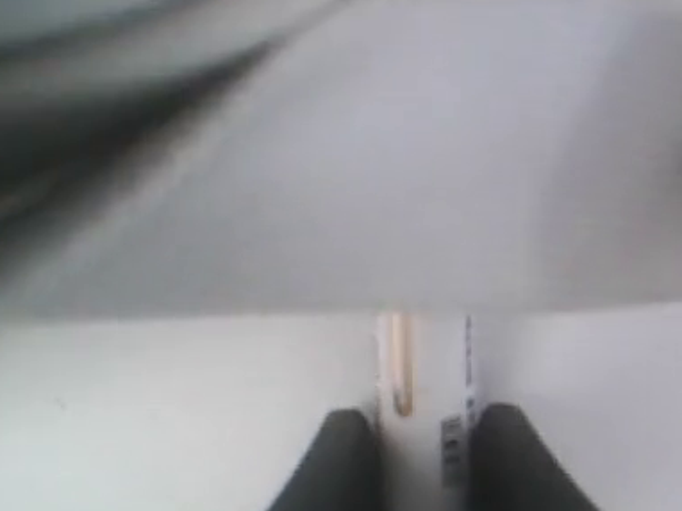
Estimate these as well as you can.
- I need to know if the white marker near (422, 365) is closer than 0.063 meters to the camera. (Y/N)
- N
- What distance is the surface at (525, 410) from the camera at? No need to be exact.
- Roughly 0.13 meters.
- Could you work out the distance between the white marker near (422, 365) and the surface at (641, 494)? No need to be exact.
- It comes to 0.05 meters.
- What distance is the bag near (457, 177) from the camera at? No need to be exact.
- Depth: 0.12 meters.
- Tell me the distance from the camera to the surface at (641, 494). No need to be exact.
- It's 0.13 meters away.
